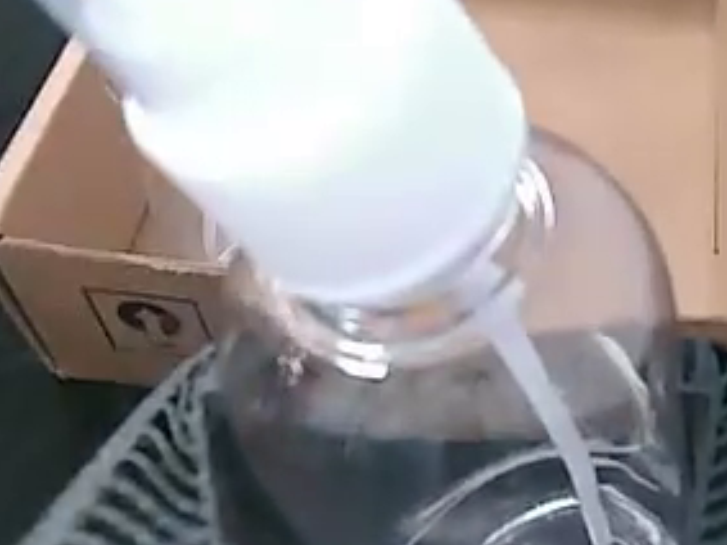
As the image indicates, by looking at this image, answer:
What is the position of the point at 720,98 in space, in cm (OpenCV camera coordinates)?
(8.8, -4.2, 27.7)

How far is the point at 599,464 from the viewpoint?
10.8 cm

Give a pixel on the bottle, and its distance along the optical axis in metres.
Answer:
[473,430], 0.104 metres

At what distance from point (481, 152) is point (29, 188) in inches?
6.43

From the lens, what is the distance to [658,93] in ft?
0.941

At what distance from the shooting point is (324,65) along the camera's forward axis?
7.6cm

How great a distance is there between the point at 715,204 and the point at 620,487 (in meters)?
0.170

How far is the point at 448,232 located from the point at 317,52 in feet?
0.063

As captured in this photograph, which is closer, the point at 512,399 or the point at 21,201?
the point at 512,399

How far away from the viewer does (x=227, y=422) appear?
11.7cm

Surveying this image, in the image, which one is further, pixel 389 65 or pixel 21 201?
pixel 21 201

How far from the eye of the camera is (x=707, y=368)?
0.115m

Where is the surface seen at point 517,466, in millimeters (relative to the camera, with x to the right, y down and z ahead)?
(14, 18, 107)

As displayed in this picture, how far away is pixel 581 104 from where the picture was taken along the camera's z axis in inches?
11.35

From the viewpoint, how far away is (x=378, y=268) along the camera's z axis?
0.088 m

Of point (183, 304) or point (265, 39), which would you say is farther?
point (183, 304)

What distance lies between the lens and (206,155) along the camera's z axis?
0.078m

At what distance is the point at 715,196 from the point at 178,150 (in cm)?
21.1
